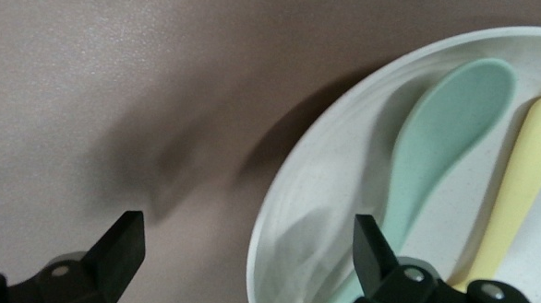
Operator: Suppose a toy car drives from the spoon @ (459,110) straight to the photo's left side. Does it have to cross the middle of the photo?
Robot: yes
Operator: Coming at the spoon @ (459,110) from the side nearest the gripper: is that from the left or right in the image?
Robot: left
